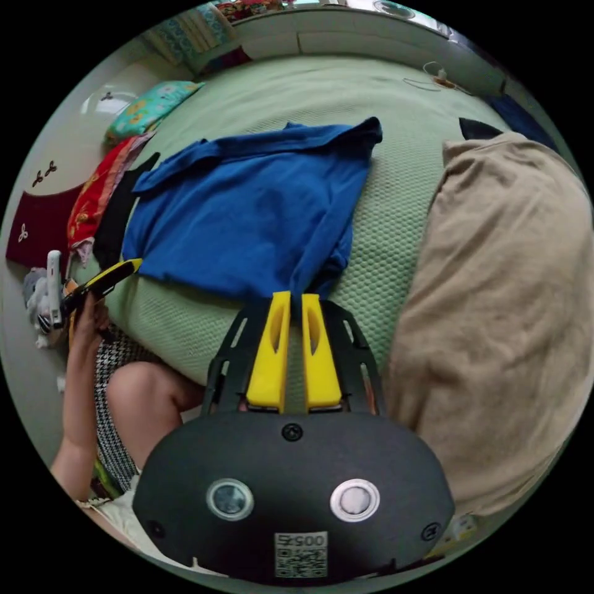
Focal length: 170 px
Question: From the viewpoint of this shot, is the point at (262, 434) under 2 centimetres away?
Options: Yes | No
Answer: No

